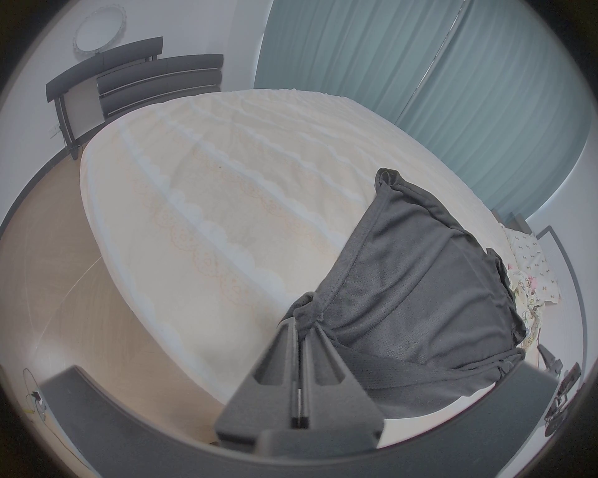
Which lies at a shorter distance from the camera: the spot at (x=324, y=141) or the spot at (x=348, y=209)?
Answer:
spot at (x=348, y=209)
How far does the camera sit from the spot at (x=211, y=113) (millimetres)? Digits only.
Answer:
234
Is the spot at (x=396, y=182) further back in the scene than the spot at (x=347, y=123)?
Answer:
No
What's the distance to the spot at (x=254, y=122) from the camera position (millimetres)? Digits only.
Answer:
244
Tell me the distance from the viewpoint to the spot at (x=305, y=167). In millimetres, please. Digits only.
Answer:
201
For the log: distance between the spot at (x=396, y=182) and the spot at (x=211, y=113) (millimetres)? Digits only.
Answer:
350
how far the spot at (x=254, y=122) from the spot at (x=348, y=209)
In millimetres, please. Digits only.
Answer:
229
